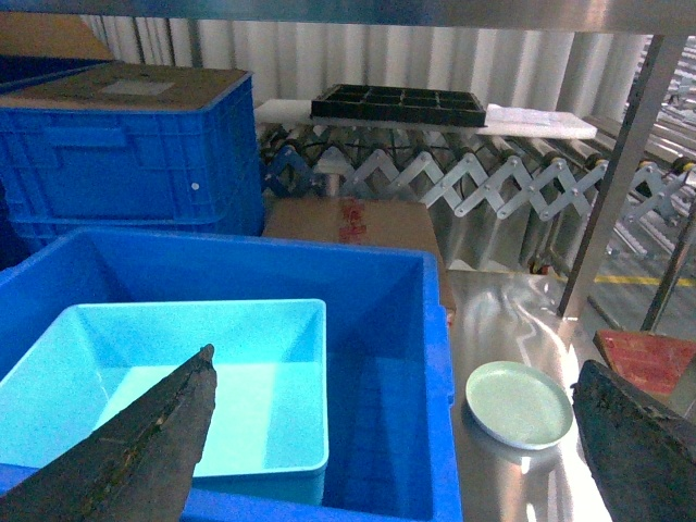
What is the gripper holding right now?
Nothing
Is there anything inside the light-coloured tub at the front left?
The light-coloured tub looks empty.
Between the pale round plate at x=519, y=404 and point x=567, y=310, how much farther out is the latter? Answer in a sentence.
It's 19.5 cm deeper.
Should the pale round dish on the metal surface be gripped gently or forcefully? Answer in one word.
Gently
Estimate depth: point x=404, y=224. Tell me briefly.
Depth: 99.3 cm.
